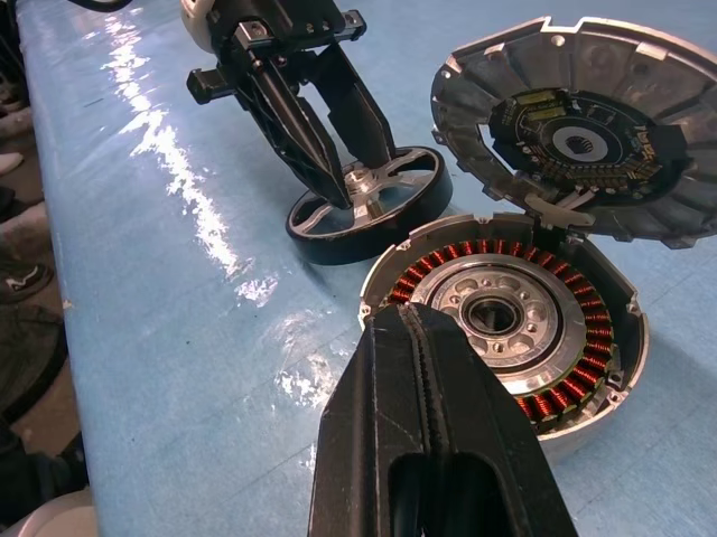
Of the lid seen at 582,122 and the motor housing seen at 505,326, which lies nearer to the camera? lid
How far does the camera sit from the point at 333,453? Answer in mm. 62
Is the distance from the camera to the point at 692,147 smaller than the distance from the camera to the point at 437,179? Yes
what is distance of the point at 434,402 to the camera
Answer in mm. 66
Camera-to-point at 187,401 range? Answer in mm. 195
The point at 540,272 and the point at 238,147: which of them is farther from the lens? point at 238,147
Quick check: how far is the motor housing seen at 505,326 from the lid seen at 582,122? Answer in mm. 76
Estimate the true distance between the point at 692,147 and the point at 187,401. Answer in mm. 200
